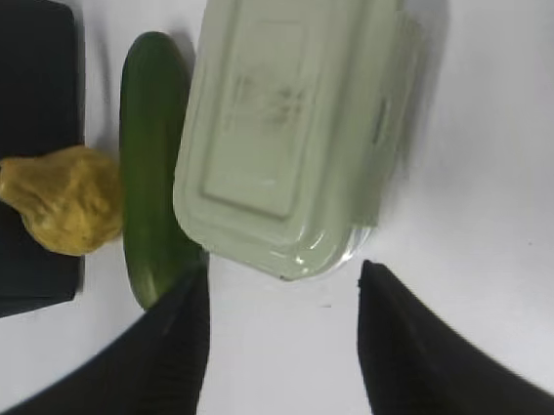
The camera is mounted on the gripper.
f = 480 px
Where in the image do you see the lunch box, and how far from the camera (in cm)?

(284, 126), 20.1 cm

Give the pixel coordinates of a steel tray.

Not in frame

